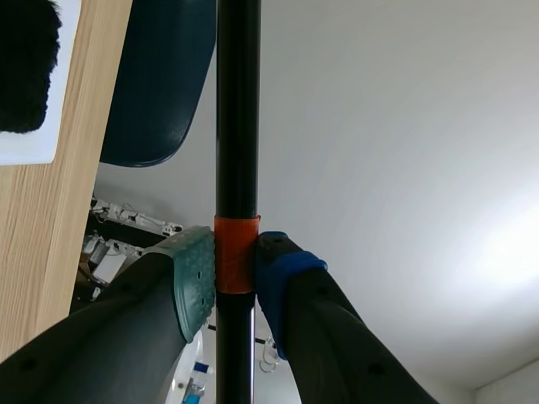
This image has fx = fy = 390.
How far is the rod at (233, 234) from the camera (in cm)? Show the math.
Actual span ≈ 1.3 cm
Endpoints: (214, 234), (256, 235)
Span in pixels = √((256 − 214)² + (235 − 234)²) = 42 px
Distance = focal length × actual span / span in pixels = 390 × 1.3 / 42 = 12.1 cm
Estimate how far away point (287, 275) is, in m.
0.099
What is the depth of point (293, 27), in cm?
111.0
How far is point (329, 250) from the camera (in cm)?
174.7
